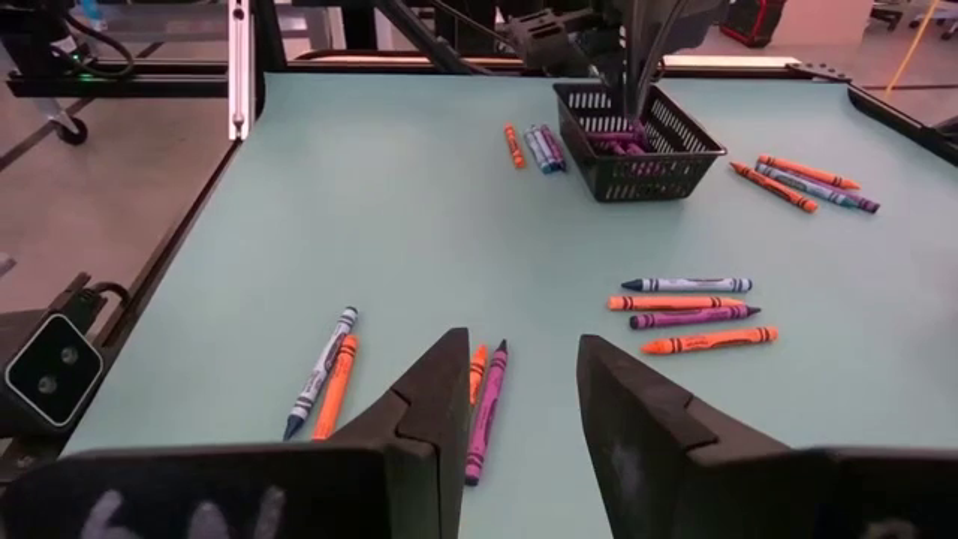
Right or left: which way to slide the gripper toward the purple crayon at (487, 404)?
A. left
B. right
A
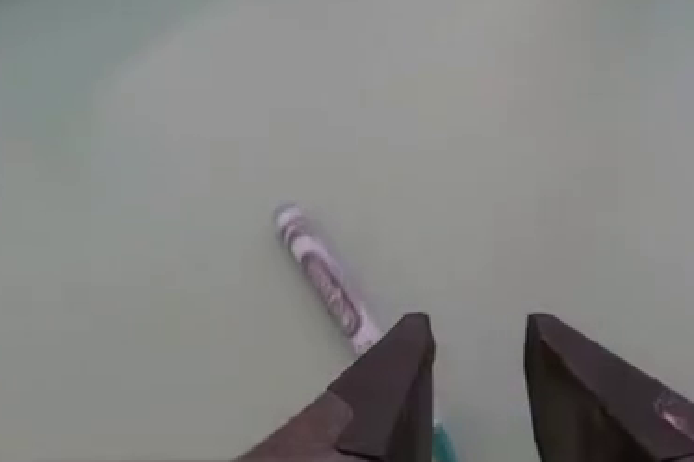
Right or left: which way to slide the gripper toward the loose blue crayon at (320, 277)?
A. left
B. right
A
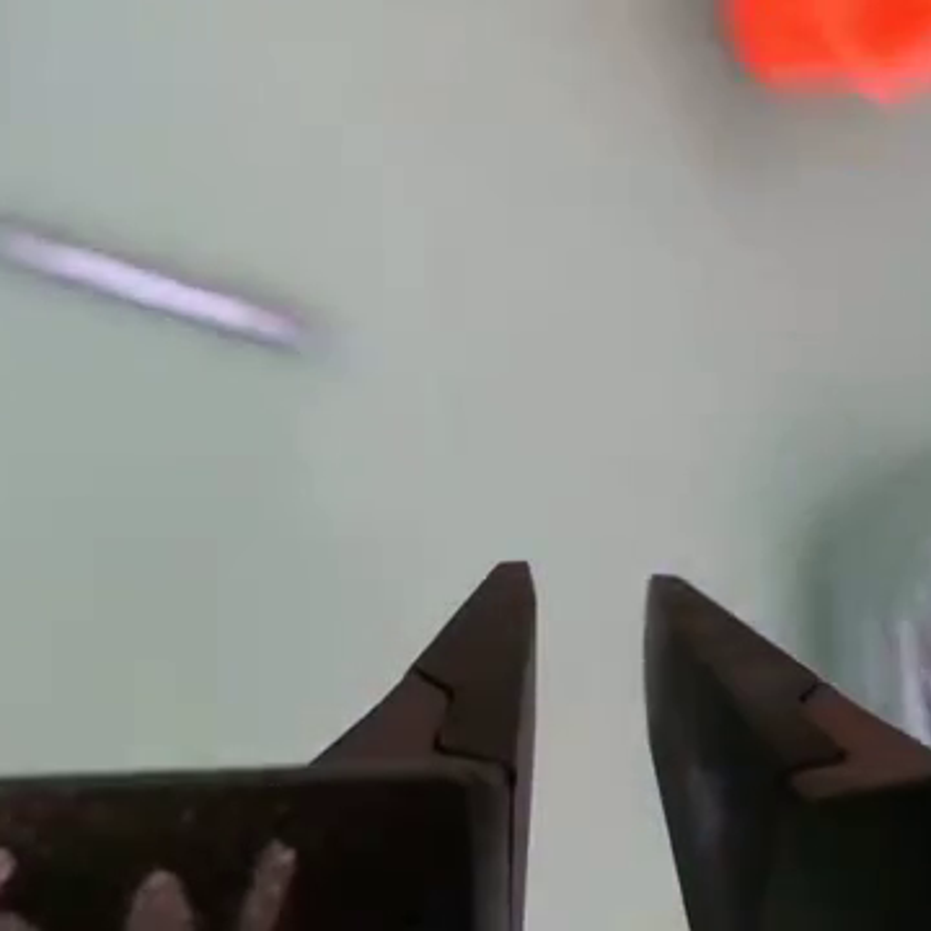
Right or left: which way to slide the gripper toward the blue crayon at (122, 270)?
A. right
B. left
B
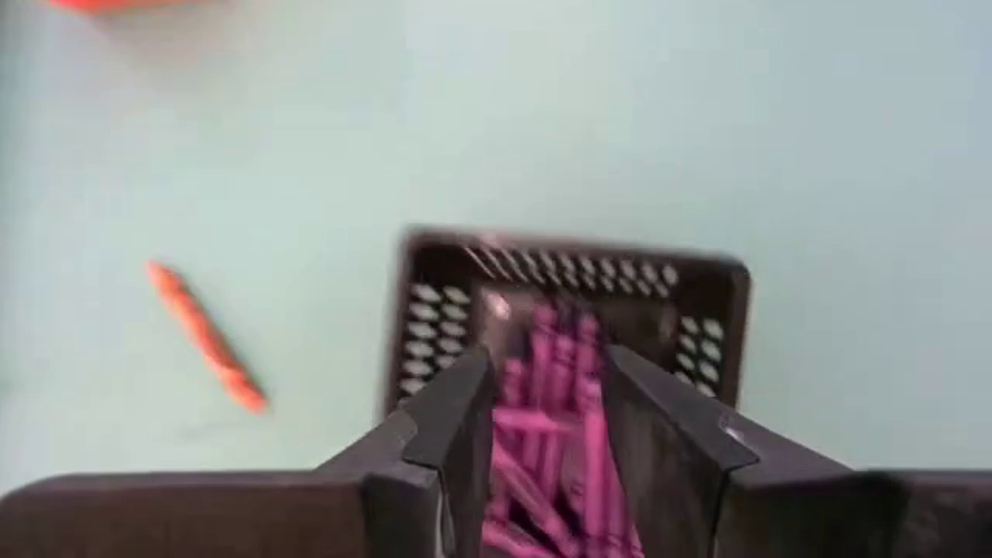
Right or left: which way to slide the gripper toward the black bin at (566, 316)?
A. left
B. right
B
